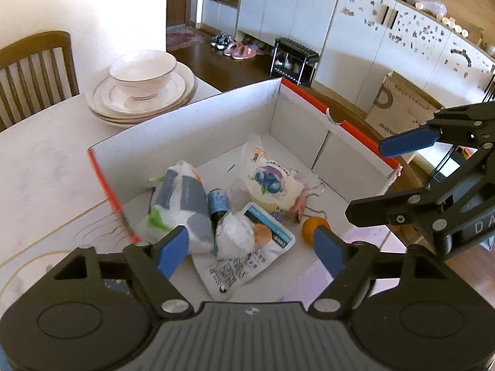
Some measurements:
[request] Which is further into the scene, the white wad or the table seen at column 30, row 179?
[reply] The farther one is the table.
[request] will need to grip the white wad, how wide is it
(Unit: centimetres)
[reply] Approximately 3.9 cm.
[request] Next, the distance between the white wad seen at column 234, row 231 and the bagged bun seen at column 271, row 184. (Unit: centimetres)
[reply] Looks like 7.0 cm.
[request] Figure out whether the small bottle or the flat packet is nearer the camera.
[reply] The nearer one is the flat packet.
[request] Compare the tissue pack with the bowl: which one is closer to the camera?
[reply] The tissue pack sits closer.
